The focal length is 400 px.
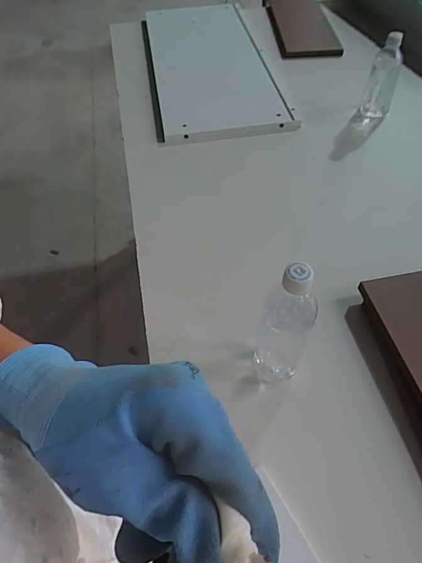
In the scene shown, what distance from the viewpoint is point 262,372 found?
0.577m

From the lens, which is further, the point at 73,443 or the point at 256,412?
the point at 256,412

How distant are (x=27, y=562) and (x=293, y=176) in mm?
903

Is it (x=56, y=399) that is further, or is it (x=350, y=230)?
(x=350, y=230)

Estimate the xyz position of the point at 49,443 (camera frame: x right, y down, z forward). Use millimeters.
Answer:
(-73, 74, 181)

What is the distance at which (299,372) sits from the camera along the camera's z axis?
58.8 centimetres

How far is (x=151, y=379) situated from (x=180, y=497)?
52mm

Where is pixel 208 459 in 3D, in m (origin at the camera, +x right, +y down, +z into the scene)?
(-0.001, 0.076, 0.171)

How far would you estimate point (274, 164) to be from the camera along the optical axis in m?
0.958

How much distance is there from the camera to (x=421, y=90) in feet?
3.664

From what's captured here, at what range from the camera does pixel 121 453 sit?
17.3 centimetres

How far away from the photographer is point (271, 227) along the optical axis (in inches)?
40.35

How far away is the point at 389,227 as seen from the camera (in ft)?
3.202

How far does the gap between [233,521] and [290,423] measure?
406mm

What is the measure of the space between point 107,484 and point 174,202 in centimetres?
91.9

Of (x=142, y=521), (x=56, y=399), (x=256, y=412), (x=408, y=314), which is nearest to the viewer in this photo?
(x=142, y=521)

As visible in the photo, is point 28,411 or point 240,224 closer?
point 28,411

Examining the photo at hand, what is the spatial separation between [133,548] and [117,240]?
193.1 cm

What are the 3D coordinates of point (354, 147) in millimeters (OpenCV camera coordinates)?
(336, -314, 932)

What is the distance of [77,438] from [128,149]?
0.930 metres

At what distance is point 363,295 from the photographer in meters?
0.647

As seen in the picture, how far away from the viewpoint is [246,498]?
0.570ft

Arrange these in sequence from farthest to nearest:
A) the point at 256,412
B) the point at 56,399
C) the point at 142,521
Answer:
the point at 256,412
the point at 56,399
the point at 142,521
